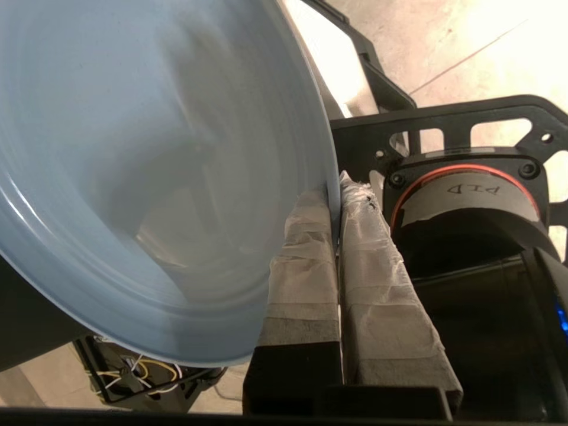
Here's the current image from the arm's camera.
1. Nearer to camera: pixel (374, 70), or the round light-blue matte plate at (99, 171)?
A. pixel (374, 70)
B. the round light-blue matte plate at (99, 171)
B. the round light-blue matte plate at (99, 171)
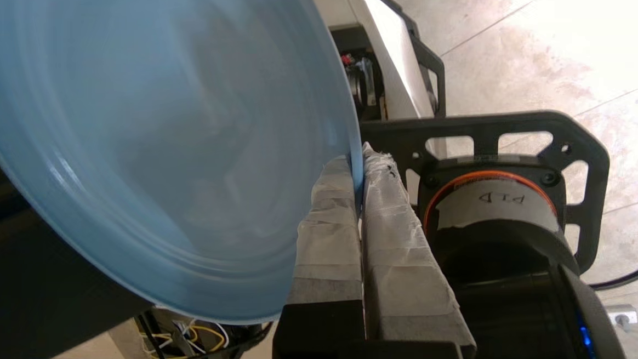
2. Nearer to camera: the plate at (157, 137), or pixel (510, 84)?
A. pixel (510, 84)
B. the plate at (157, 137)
B. the plate at (157, 137)
